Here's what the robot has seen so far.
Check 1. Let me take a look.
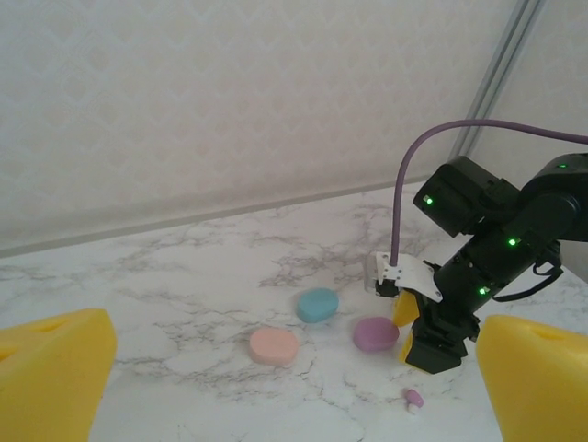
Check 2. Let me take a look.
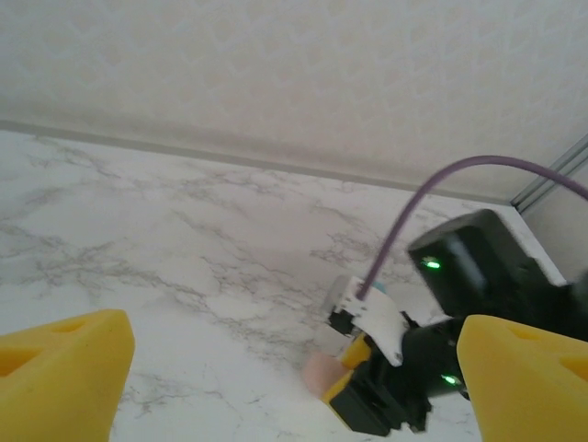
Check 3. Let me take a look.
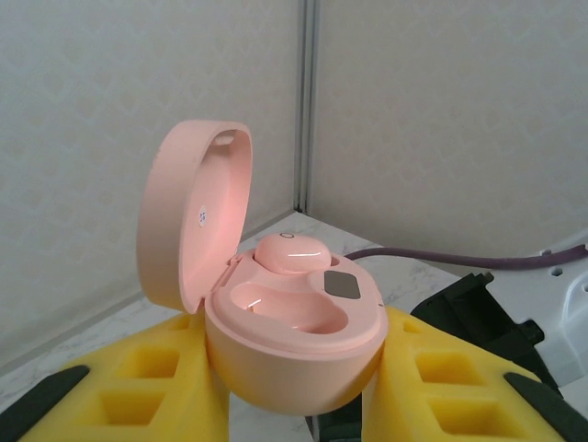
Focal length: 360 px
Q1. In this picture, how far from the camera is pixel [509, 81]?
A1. 61.3 cm

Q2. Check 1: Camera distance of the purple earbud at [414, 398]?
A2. 41.2 cm

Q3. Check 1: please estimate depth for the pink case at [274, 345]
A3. 43.1 cm

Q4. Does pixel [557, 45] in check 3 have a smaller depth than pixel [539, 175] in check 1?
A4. Nope

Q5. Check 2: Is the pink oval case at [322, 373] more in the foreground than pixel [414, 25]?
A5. Yep

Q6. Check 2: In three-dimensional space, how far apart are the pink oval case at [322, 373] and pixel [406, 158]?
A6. 46.9 cm

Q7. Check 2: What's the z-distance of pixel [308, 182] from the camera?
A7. 61.9 cm

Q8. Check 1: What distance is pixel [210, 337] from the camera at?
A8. 45.5 cm

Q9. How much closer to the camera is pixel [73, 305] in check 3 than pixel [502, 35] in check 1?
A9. 13.0 cm

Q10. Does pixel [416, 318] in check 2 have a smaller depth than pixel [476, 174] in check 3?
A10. Yep

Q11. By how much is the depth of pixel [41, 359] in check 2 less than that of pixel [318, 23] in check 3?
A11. 72.4 cm

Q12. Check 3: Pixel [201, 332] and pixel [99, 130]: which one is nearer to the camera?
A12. Pixel [201, 332]

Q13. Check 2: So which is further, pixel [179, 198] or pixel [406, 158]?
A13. Pixel [406, 158]

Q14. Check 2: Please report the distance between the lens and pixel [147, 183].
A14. 50.0 cm

